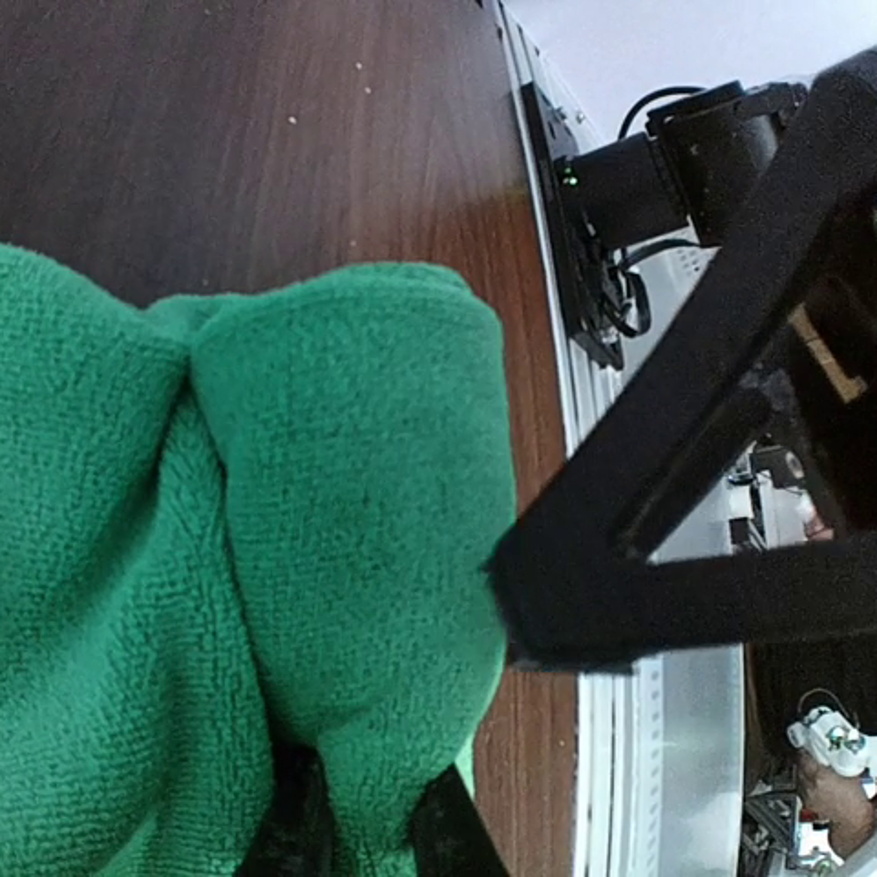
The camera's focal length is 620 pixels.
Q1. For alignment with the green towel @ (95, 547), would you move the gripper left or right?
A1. With respect to the fingers, the green towel @ (95, 547) is located on the left.

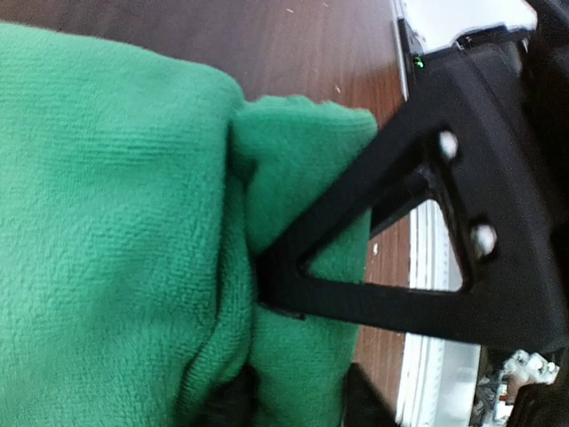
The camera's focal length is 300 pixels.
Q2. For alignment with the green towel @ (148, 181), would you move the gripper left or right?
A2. With respect to the fingers, the green towel is located on the left.

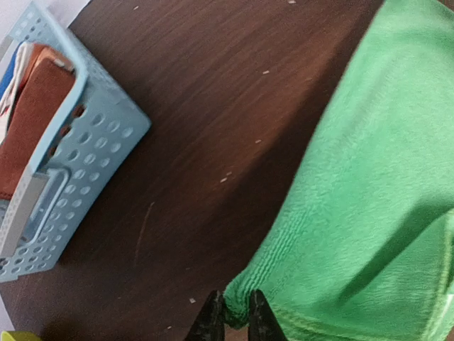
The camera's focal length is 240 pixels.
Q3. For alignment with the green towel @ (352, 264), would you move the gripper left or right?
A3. With respect to the fingers, the green towel is located on the right.

